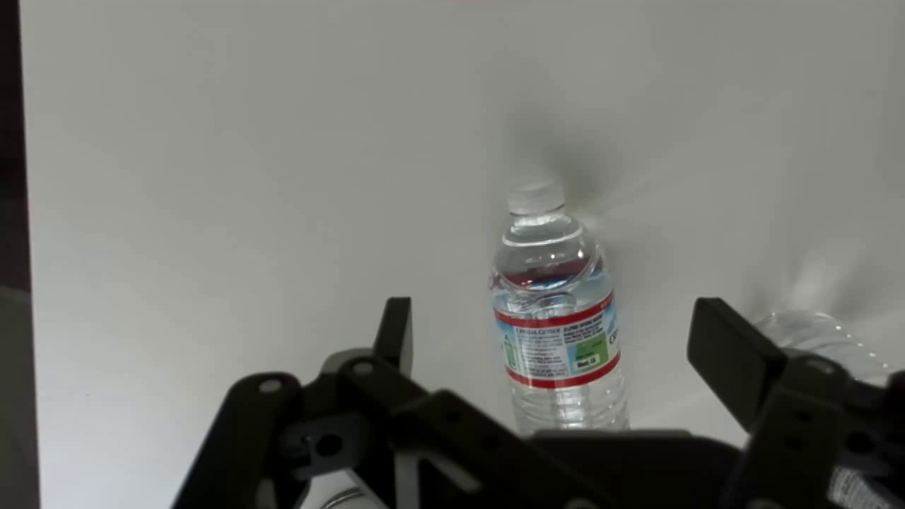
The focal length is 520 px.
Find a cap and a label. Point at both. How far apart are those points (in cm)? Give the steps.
Cap: pixel (535, 196), depth ≈ 28.2 cm
Label: pixel (561, 348), depth ≈ 25.7 cm
Offset in the image plane ≈ 7.9 cm
Depth offset = 28.2 − 25.7 = 2.5 cm
Straight-line distance = √(offset in the image plane² + depth offset²) = √(7.9² + 2.5²) = 8.3 cm
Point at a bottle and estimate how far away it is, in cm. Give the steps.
Pixel: (551, 285)
Edges: (495, 314), (613, 299)
Span in pixels = √((613 − 495)² + (314 − 299)²) = 119 px
True span ≈ 6.0 cm
Distance = focal length × true span ÷ span in pixels = 520 × 6.0 ÷ 119 = 26.2 cm
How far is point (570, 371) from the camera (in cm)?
26.0
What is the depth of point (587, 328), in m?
0.255
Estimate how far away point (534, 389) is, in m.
0.271
